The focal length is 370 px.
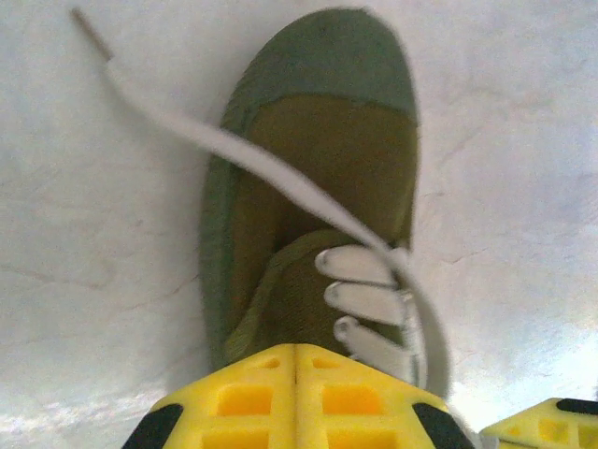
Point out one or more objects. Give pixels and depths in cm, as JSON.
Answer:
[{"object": "shoe", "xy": [318, 168], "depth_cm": 12.7}]

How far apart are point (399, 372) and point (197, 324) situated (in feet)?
0.265

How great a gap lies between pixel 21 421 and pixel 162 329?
49 millimetres

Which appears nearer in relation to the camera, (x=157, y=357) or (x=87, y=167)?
(x=87, y=167)

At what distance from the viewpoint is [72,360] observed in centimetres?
12.4

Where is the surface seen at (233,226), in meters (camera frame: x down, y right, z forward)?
(0.000, -0.020, 0.120)

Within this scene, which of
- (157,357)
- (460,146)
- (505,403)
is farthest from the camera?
(505,403)

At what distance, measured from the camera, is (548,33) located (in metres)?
0.326

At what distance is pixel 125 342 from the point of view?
0.133 meters

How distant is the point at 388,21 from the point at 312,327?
0.173 meters

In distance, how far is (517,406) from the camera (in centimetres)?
36.1

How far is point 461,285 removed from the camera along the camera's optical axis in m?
0.273

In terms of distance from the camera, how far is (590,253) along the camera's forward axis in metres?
0.459

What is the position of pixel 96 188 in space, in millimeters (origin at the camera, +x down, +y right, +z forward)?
(-13, -67, 123)

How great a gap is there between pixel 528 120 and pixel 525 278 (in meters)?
0.145

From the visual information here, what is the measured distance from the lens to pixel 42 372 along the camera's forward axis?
0.119 m

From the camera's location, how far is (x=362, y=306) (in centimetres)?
12.0
